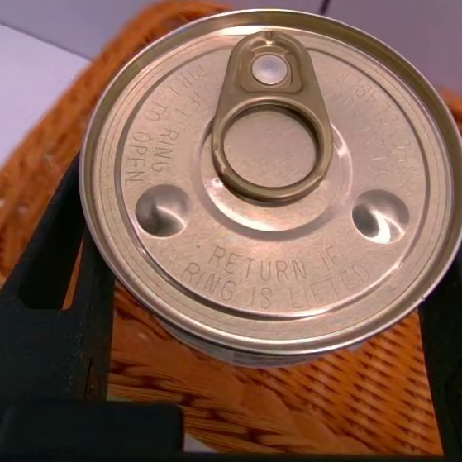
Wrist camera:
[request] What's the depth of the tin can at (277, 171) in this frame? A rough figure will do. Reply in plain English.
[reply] The estimated depth of the tin can at (277, 171) from the camera is 9 cm.
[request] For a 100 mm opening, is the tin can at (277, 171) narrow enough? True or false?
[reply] True.
